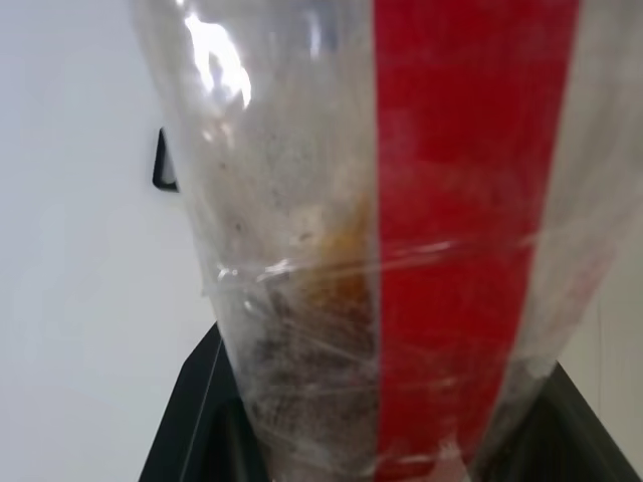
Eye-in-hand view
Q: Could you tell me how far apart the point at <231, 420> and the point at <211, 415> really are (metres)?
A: Estimated: 0.003 metres.
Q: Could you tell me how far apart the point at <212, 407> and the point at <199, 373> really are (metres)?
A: Estimated: 0.009 metres.
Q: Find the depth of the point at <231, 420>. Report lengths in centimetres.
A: Looks like 6.3 centimetres.
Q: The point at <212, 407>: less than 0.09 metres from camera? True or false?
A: True.
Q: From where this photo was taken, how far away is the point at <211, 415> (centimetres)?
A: Maybe 6.2 centimetres.
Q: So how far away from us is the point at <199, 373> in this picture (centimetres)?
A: About 7.0 centimetres from the camera.
